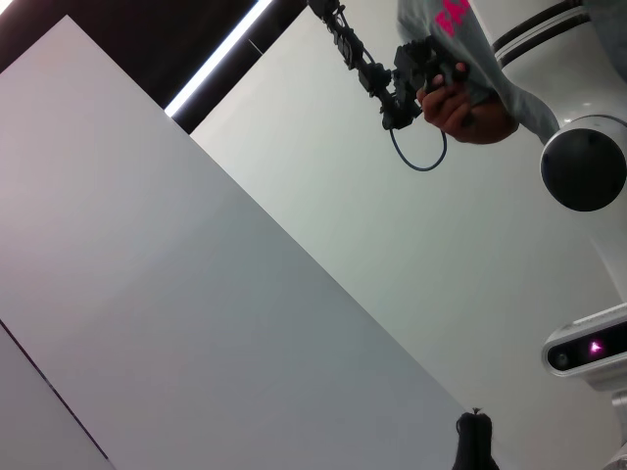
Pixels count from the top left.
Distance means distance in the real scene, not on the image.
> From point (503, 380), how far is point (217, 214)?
approximately 97.8 cm
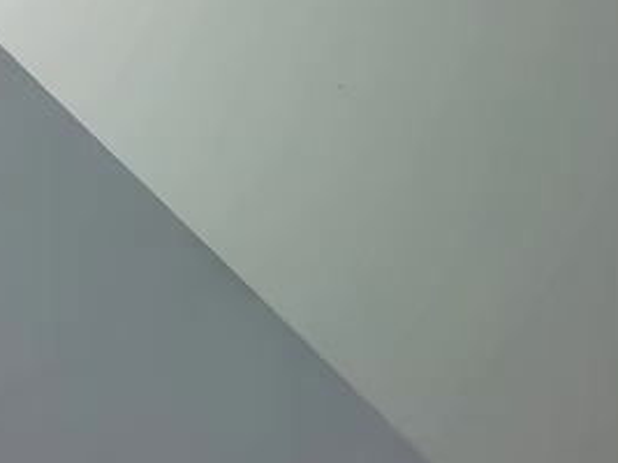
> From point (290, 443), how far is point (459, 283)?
approximately 87.7 cm
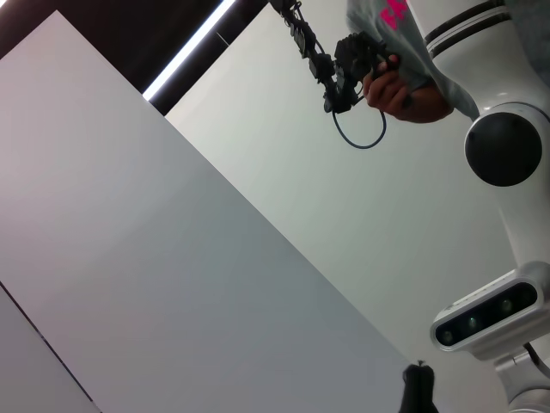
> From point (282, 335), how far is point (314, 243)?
approximately 94.4 cm
